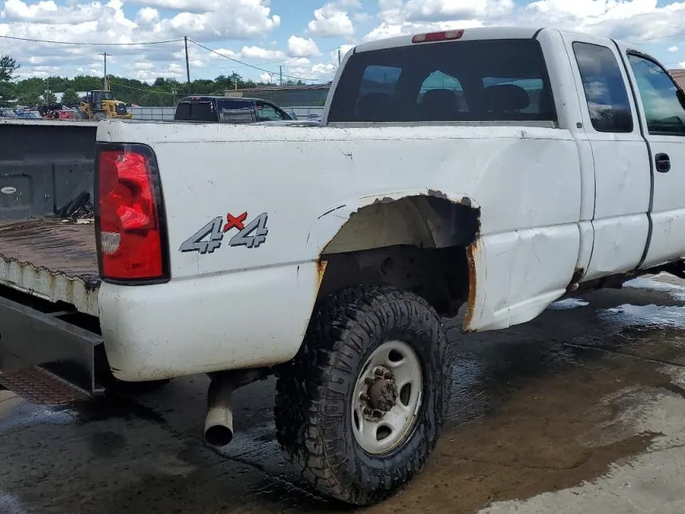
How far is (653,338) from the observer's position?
605 cm

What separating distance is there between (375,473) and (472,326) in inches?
32.0

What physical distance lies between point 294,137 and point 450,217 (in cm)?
103

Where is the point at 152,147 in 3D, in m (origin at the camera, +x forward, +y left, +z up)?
(2.47, 0.59, 0.34)

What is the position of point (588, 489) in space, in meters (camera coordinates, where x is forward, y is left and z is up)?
(3.54, -1.06, -1.00)

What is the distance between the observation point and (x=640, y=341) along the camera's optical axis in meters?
5.96

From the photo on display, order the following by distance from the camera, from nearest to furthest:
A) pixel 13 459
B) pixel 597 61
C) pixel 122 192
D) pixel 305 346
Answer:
1. pixel 122 192
2. pixel 305 346
3. pixel 13 459
4. pixel 597 61

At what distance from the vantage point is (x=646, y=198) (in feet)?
15.8

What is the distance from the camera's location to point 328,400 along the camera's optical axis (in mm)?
3015

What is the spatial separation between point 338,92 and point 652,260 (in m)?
2.25

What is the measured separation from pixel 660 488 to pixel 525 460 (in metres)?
0.59

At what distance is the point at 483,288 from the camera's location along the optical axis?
3.63 meters

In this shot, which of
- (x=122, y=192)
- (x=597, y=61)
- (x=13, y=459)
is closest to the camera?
(x=122, y=192)

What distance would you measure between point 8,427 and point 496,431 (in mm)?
2552

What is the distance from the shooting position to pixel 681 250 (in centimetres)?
540

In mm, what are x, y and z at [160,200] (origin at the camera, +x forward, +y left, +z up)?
(2483, 569, 178)

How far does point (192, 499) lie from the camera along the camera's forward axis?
3.43m

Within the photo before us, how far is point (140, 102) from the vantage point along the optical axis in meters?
73.9

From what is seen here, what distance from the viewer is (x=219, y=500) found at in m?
3.43

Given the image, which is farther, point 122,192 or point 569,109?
point 569,109

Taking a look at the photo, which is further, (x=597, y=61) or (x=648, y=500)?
(x=597, y=61)

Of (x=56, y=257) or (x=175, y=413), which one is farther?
(x=175, y=413)

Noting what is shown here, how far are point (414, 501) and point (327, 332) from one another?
2.95 ft
